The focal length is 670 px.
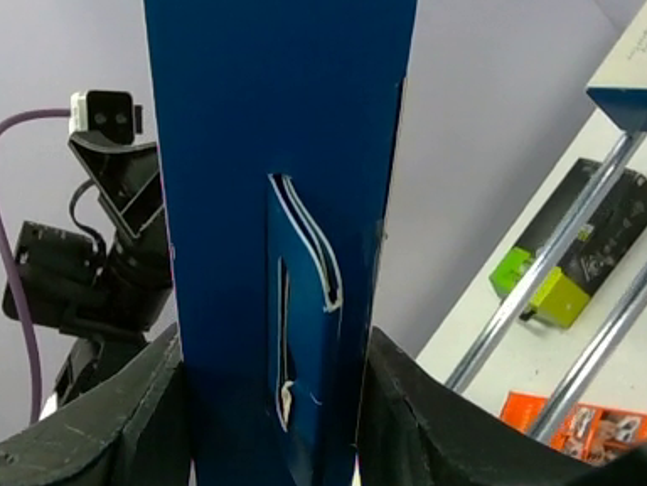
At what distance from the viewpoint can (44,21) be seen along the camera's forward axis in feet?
2.239

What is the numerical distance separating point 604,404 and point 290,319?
0.652m

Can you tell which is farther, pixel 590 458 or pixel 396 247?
pixel 396 247

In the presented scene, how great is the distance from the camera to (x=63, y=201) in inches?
28.86

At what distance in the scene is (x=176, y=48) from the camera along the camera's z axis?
0.081 metres

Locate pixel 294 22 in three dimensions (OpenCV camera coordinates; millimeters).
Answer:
(-4, -27, 81)

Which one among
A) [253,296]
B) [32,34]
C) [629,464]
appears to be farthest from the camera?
[32,34]

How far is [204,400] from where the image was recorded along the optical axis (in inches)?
4.72

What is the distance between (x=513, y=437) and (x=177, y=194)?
0.180 ft

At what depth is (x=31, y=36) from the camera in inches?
26.81

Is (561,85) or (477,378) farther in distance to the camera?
(561,85)

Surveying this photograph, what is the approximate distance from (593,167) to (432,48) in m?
0.251

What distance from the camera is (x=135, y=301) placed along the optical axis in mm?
492

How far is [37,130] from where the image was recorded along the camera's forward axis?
27.76 inches

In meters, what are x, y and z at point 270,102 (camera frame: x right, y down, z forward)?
(-0.007, -0.019, 0.087)

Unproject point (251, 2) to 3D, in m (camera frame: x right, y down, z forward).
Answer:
(-0.009, -0.029, 0.079)

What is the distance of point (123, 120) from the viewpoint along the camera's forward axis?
49.6cm

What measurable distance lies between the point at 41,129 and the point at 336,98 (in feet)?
2.297

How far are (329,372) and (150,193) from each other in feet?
1.052

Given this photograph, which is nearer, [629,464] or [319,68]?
[629,464]

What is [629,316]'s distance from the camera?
0.923ft

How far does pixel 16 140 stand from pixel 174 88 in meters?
0.698

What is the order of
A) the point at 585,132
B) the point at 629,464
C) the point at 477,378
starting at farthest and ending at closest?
the point at 585,132
the point at 477,378
the point at 629,464
